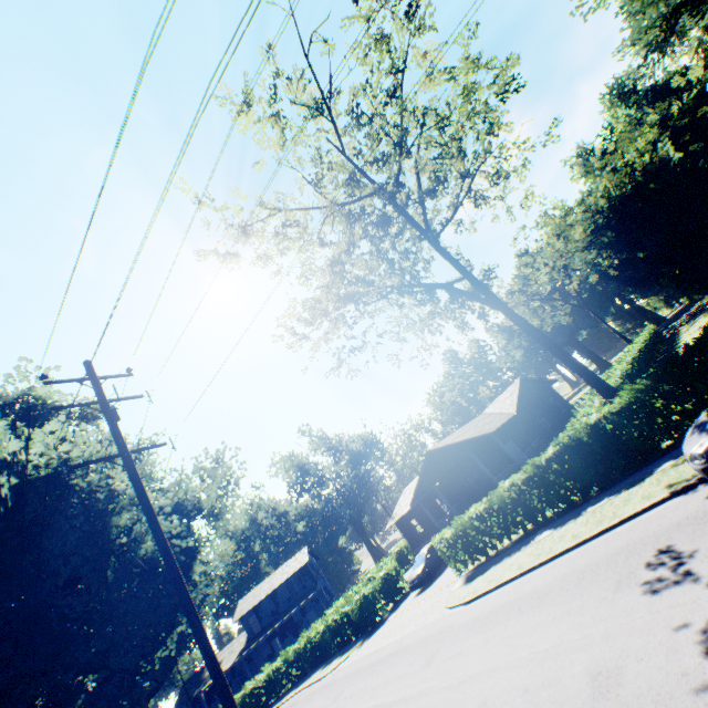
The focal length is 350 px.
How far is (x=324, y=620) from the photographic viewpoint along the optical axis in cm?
2781

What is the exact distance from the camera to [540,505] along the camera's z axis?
1545cm

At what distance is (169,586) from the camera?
19.7m

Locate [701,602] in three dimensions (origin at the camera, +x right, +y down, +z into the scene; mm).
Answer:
(5643, 4029, 5742)

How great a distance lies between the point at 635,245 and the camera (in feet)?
136

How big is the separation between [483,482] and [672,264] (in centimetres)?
3515

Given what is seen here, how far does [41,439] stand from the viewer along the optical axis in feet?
48.2

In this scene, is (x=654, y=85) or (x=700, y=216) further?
(x=654, y=85)

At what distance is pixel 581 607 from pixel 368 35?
69.3ft

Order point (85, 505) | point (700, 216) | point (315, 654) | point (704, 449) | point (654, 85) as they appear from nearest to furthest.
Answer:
point (704, 449) < point (85, 505) < point (315, 654) < point (700, 216) < point (654, 85)

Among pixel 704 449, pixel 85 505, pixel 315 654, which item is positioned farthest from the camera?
pixel 315 654

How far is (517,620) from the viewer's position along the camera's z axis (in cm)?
994

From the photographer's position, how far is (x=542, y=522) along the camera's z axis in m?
16.0

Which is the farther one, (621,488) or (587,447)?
(587,447)

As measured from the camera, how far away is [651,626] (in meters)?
6.10

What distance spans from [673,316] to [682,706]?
85.4 metres

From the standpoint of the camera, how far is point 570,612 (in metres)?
8.30

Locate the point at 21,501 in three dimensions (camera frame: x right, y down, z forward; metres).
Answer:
(-13.87, 6.16, 14.77)

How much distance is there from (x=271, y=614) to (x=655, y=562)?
50.6m

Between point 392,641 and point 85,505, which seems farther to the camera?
point 392,641

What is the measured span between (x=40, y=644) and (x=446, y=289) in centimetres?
2504

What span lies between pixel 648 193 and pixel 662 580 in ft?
152

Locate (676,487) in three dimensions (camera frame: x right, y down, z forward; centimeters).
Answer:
(855, 353, 938)
